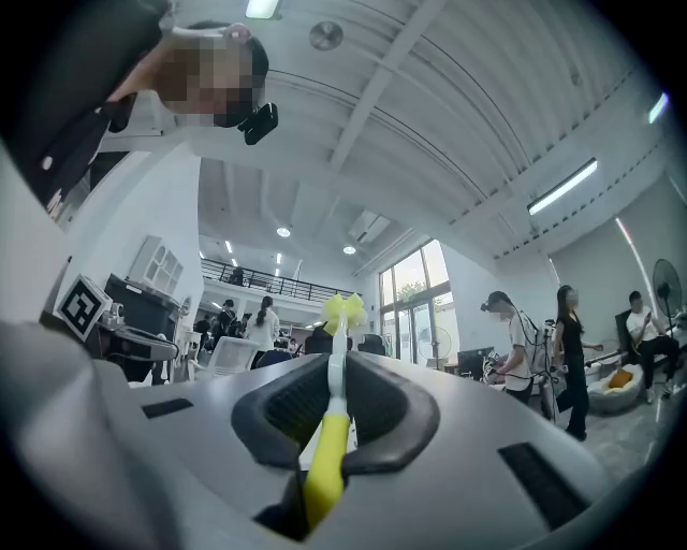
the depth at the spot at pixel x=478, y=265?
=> 330.5 cm
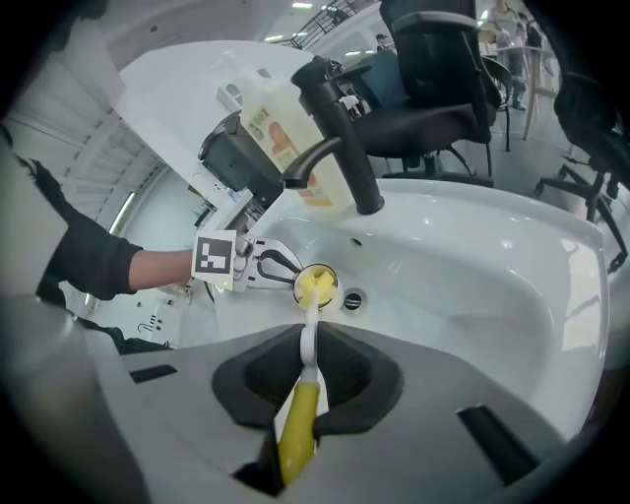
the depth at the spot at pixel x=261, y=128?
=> 17.3 cm
